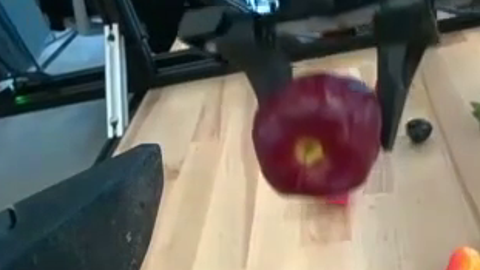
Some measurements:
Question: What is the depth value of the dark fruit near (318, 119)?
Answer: The depth is 23.1 cm.

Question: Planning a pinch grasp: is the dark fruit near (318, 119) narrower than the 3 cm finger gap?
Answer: no

